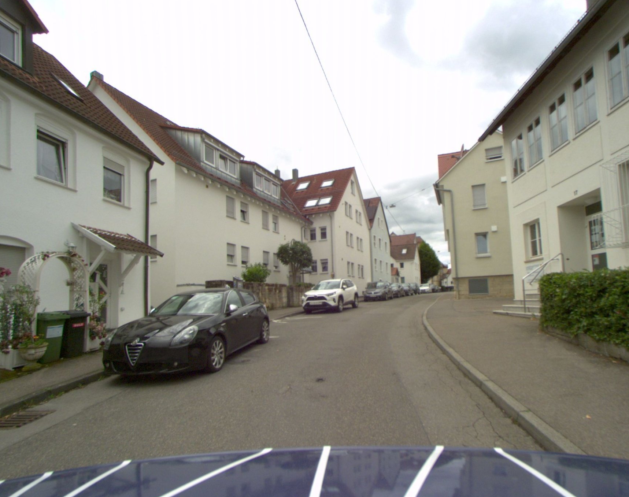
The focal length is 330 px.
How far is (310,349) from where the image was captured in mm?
7695

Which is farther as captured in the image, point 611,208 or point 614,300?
point 611,208

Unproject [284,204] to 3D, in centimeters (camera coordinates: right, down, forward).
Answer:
(-232, -335, 2673)

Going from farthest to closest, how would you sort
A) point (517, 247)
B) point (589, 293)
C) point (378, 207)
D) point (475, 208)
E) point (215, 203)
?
point (378, 207) → point (475, 208) → point (215, 203) → point (517, 247) → point (589, 293)

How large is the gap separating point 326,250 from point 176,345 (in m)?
23.1

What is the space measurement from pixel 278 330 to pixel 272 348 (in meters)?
3.22

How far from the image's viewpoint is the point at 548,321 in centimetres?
647

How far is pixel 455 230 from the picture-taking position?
20135 millimetres

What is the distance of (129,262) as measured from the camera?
1067cm

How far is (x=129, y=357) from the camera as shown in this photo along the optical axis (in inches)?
191

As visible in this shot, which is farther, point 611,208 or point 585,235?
point 585,235

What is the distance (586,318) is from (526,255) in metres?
7.94

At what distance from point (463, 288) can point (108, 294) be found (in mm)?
17970

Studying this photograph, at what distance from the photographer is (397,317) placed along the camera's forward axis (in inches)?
527

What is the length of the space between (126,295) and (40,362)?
479 cm

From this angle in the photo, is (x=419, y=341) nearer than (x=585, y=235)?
Yes

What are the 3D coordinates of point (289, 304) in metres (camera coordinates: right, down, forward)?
(-1.57, 3.51, 20.67)

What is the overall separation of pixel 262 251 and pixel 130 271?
481 inches

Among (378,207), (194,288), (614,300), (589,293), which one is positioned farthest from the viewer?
(378,207)

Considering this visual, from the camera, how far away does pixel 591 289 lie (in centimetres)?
523

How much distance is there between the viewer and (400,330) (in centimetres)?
1012

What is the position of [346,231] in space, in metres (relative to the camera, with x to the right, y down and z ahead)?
(2.91, -1.45, 30.26)

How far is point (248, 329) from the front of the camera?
7271 millimetres
